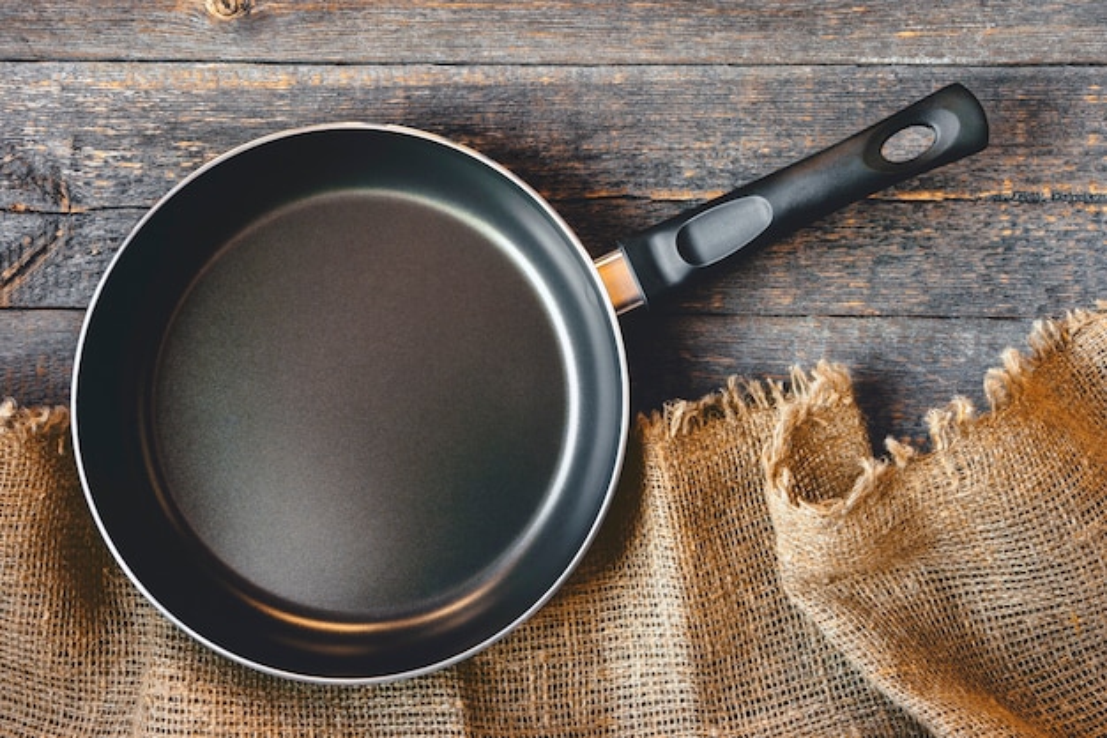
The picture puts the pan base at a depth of 682mm.
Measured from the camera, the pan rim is 669mm away.
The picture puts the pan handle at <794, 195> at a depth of 628mm.
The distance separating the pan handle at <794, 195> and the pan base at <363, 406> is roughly 213mm.
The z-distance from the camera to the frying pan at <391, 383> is 683mm.
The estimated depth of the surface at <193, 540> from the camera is 687mm.
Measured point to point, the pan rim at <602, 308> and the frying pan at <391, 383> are 101mm apart.
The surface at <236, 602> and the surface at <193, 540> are 34mm apart.
